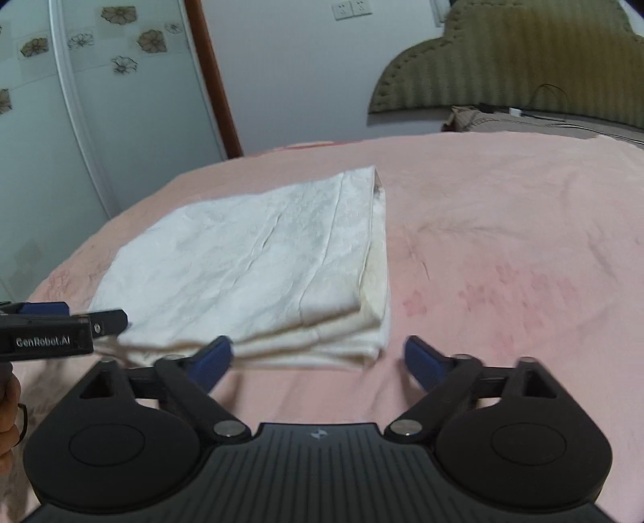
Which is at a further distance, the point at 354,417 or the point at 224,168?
the point at 224,168

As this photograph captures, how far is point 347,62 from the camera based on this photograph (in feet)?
3.768

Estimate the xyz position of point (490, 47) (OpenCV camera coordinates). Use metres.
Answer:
(0.725, -0.979, 0.872)

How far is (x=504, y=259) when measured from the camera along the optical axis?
208mm

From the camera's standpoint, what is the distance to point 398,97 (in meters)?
1.156

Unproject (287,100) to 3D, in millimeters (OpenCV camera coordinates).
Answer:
(-180, -879, 1340)

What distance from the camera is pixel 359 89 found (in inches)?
47.92

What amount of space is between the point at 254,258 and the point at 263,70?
58.05 inches

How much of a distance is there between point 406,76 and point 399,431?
1.423m

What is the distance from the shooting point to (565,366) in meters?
0.125

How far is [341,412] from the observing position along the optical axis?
0.476 ft

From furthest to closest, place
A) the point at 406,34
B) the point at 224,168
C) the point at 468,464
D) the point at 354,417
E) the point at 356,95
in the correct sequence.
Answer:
the point at 356,95, the point at 406,34, the point at 224,168, the point at 354,417, the point at 468,464

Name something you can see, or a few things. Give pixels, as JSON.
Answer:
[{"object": "socket plate", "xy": [347, 10]}]

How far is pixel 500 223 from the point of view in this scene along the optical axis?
9.88 inches

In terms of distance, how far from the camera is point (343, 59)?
1144mm

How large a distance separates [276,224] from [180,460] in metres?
0.243

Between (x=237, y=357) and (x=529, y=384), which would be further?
(x=237, y=357)

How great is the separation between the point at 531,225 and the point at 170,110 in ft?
4.698
